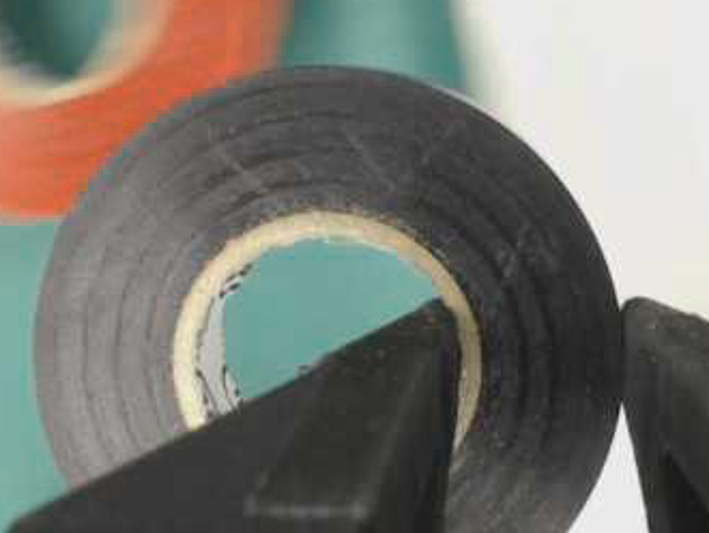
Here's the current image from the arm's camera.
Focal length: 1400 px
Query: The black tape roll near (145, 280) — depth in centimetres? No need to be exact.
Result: It's about 16 cm away.
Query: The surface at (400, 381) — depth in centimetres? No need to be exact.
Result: It's about 12 cm away.
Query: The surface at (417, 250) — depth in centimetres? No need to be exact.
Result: It's about 16 cm away.
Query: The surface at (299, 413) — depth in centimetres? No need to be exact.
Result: It's about 11 cm away.
